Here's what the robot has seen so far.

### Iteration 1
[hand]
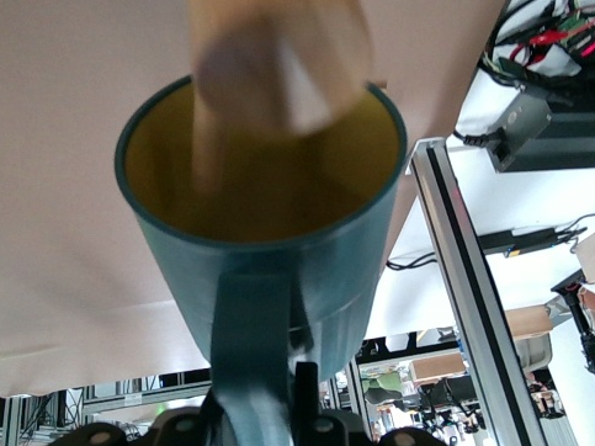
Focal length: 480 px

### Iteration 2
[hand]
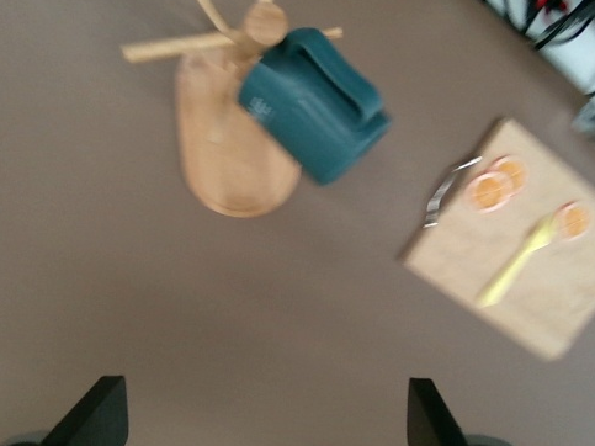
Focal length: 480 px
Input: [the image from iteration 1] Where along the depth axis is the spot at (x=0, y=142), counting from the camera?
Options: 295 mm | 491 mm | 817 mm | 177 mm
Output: 491 mm
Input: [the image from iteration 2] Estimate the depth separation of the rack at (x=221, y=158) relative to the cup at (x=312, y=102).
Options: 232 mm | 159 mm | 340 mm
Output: 232 mm
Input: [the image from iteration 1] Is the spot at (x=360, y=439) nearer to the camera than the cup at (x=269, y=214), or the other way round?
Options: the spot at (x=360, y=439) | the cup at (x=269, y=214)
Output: the spot at (x=360, y=439)
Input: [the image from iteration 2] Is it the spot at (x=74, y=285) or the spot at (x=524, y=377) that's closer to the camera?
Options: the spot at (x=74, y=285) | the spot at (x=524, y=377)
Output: the spot at (x=74, y=285)
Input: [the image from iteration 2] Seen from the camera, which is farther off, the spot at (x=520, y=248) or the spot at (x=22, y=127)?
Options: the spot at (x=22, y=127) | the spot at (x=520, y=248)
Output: the spot at (x=520, y=248)
